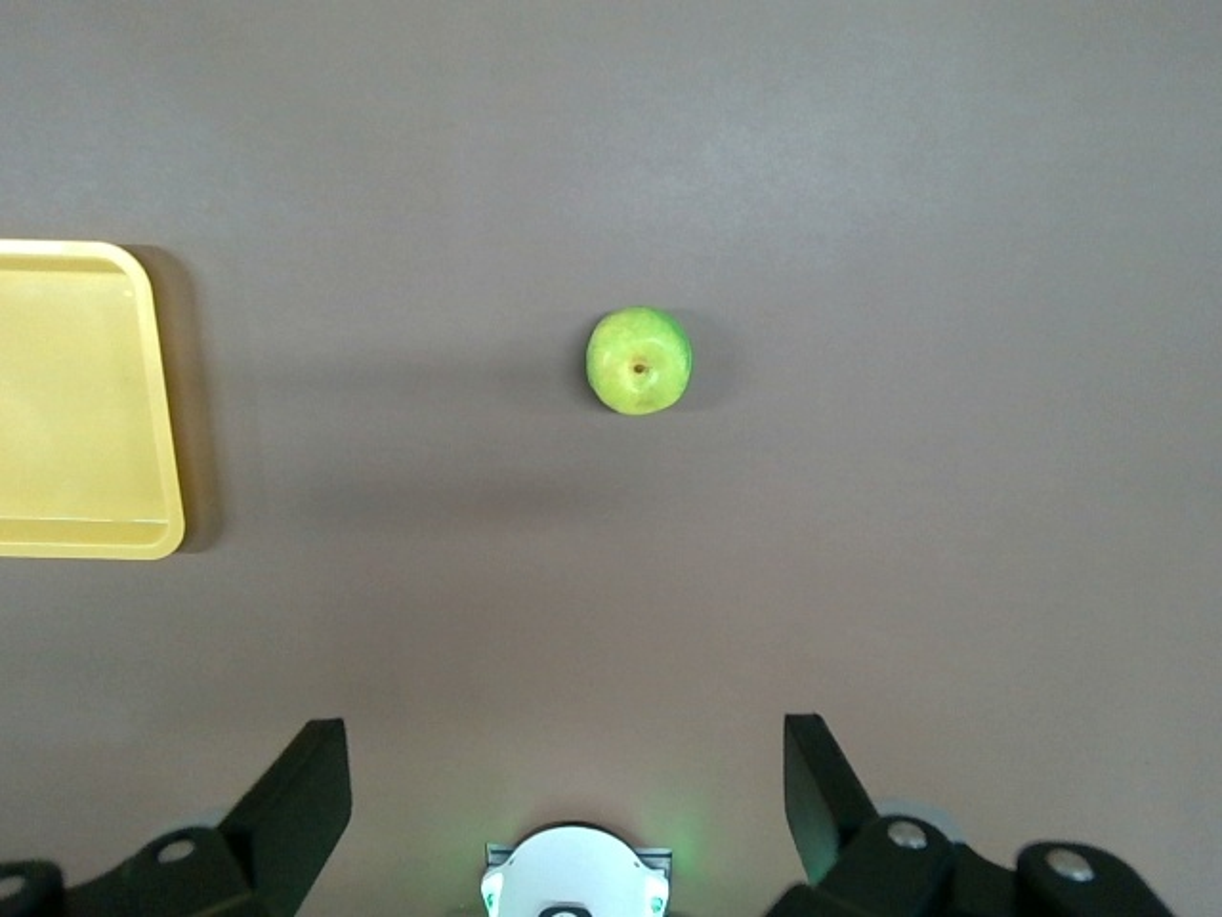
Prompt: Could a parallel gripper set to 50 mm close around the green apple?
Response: nope

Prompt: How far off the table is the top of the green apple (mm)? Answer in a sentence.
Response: Its top is 65 mm up.

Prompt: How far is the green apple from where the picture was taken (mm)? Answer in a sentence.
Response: The depth is 538 mm.

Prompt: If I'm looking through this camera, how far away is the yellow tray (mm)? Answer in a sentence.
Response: The yellow tray sits about 638 mm away.

